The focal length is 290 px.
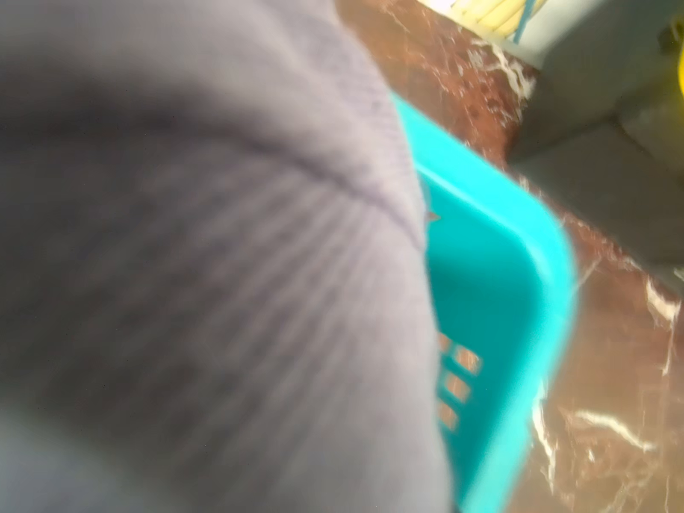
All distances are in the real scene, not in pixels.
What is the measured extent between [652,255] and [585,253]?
64mm

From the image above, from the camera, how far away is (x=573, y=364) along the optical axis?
0.990ft

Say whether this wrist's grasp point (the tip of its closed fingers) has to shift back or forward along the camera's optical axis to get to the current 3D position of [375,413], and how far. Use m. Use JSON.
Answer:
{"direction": "back", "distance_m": 0.020}

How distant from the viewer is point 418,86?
272mm

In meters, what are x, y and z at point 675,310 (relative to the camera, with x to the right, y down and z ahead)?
(0.418, 0.063, 0.357)

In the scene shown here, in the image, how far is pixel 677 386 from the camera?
13.73 inches

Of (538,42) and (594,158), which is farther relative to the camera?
(538,42)

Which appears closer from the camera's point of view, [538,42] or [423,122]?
[423,122]

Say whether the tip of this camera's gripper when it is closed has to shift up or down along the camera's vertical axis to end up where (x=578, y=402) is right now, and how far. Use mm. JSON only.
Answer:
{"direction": "down", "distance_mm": 92}

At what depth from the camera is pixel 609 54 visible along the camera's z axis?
8.84 inches

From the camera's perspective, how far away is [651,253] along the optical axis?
0.304 meters

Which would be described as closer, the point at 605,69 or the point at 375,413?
the point at 375,413

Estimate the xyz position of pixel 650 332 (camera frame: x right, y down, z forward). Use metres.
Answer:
(0.369, 0.085, 0.342)

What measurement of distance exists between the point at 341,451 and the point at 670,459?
0.500 metres

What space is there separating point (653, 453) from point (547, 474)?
16.1 centimetres

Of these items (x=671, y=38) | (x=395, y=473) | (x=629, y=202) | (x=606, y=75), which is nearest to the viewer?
(x=395, y=473)

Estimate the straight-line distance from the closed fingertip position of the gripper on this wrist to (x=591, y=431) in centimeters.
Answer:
35.5

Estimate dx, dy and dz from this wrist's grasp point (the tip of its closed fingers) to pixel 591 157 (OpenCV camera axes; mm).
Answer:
(206, -127, 140)

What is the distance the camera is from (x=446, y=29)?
0.942 feet

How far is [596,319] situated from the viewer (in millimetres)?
316

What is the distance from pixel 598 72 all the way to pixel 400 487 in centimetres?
31.1

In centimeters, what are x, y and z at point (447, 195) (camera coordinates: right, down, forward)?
(3.2, -1.7, 8.8)

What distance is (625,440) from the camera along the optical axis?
316mm

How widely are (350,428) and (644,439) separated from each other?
45.3cm

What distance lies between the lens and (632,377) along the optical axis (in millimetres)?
327

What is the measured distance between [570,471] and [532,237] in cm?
33.5

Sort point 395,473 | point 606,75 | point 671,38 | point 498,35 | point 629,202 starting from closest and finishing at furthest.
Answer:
point 395,473 < point 671,38 < point 606,75 < point 629,202 < point 498,35
